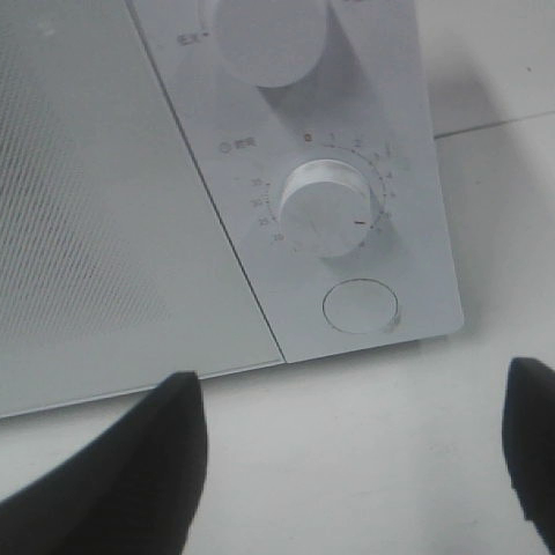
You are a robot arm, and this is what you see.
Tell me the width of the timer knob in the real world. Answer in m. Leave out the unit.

0.037

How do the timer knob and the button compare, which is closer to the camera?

timer knob

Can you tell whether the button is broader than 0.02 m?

yes

